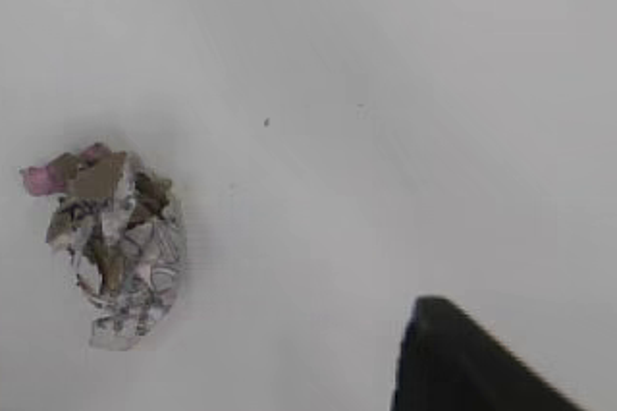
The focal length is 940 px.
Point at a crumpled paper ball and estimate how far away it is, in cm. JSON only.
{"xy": [116, 244], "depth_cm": 26.7}
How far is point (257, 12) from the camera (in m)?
0.273
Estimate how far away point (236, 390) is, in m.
0.287
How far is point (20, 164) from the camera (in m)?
0.282
